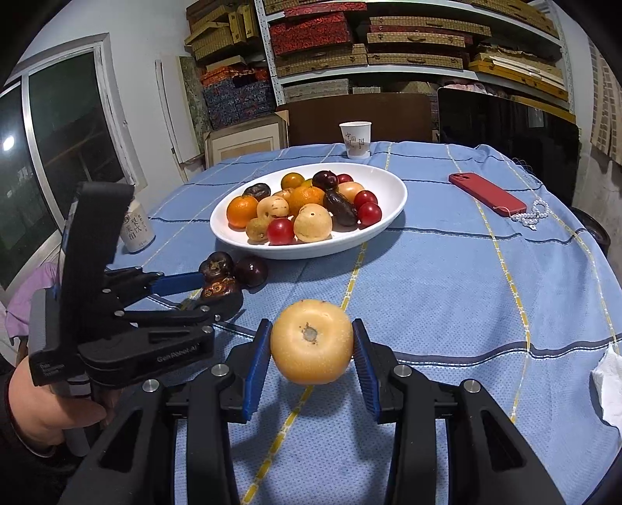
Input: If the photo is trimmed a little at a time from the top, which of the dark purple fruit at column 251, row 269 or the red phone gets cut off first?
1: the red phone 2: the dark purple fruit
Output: 1
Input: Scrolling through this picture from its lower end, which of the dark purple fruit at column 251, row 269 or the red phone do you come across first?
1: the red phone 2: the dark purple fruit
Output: 2
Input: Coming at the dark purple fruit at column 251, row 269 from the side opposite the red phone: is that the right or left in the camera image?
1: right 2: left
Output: 2
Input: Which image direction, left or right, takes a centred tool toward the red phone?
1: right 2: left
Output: 1
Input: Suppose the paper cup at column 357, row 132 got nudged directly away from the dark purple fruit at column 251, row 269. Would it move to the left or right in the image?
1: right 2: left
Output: 1
